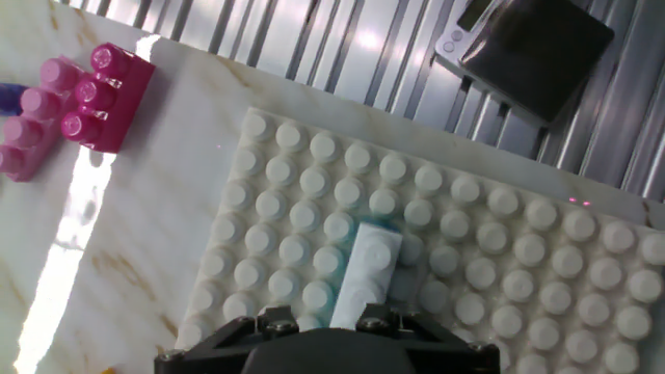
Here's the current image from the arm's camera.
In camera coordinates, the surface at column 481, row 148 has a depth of 43.5 centimetres.
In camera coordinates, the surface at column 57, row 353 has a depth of 46.2 centimetres.
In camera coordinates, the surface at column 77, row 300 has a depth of 46.1 centimetres.
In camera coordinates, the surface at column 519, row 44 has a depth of 42.0 centimetres.
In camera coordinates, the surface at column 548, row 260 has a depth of 40.0 centimetres.
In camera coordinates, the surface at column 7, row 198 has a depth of 46.7 centimetres.
